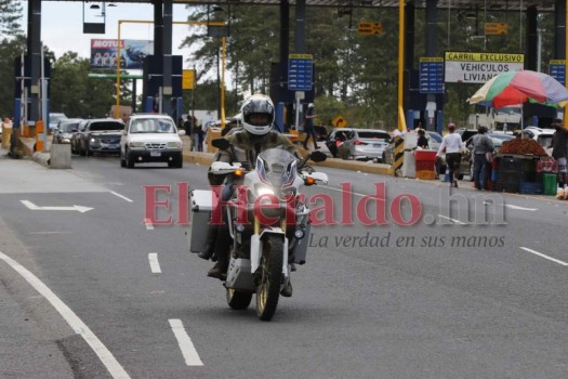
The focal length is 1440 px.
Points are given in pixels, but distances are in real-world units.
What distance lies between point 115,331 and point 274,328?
1.28 meters

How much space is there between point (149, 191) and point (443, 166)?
1293cm

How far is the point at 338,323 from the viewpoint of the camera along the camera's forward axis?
476 inches

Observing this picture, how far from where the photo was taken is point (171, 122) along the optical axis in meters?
48.0

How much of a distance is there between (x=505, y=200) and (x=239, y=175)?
19.3 meters

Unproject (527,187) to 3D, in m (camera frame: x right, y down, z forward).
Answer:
(5.83, -0.04, 34.32)

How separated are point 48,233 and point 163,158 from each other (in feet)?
79.8

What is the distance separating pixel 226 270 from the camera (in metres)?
12.6

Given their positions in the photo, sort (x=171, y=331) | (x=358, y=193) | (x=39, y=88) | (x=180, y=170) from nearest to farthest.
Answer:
(x=171, y=331) → (x=358, y=193) → (x=180, y=170) → (x=39, y=88)

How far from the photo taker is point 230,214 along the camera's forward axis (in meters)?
12.2

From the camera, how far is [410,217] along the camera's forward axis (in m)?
24.9

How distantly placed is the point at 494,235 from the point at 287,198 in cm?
1019

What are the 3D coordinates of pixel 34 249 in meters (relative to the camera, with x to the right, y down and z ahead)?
(-3.34, 0.80, 19.24)

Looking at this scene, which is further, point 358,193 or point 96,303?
point 358,193

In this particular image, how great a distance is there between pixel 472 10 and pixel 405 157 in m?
29.4

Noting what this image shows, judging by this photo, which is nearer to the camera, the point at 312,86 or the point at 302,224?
the point at 302,224

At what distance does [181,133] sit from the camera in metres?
46.9

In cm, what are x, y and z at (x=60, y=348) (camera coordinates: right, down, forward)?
(-167, 118, 1072)

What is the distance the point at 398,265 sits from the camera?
1726cm

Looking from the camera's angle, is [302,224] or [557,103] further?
[557,103]

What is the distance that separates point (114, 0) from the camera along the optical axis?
6468 cm

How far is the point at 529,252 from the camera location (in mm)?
18752

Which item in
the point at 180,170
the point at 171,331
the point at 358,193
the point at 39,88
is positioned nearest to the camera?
the point at 171,331
